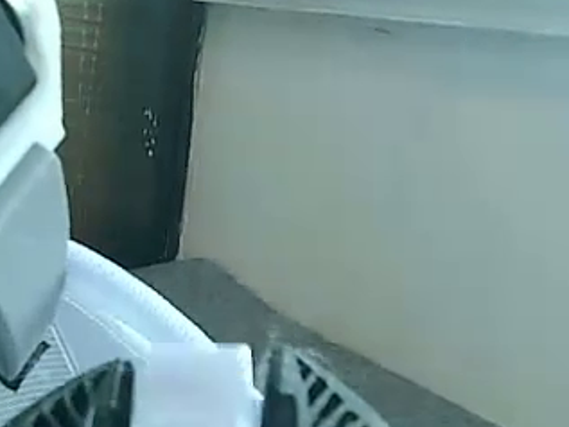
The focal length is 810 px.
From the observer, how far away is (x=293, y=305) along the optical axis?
658 mm

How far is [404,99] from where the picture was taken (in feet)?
1.885

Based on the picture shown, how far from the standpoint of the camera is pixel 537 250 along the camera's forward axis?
19.88 inches

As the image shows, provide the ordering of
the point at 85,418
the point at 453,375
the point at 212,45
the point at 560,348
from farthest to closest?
the point at 212,45 > the point at 453,375 > the point at 560,348 > the point at 85,418

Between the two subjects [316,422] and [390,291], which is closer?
[316,422]

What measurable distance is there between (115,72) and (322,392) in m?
0.662

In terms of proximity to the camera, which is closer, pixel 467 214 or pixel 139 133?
pixel 467 214

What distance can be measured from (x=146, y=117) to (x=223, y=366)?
64.8cm

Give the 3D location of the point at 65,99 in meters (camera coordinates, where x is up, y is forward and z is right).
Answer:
(0.104, 0.722, -0.199)

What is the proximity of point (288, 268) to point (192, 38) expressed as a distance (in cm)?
23.6

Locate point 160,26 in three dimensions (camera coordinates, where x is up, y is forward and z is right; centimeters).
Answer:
(17.4, 74.4, -11.4)

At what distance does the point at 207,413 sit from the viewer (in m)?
0.119

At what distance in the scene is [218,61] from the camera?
726 mm

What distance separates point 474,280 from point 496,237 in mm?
32

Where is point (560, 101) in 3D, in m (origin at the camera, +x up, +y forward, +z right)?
(0.065, 0.491, 0.159)

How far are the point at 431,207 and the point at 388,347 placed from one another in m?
0.106

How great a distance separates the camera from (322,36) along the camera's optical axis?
2.069ft

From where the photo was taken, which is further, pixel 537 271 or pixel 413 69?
pixel 413 69

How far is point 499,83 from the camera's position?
0.521 meters

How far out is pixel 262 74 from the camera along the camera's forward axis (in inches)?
26.88

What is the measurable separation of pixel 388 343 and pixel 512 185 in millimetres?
146

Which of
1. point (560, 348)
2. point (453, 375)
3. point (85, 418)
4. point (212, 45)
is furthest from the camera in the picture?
point (212, 45)

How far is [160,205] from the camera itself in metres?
0.771
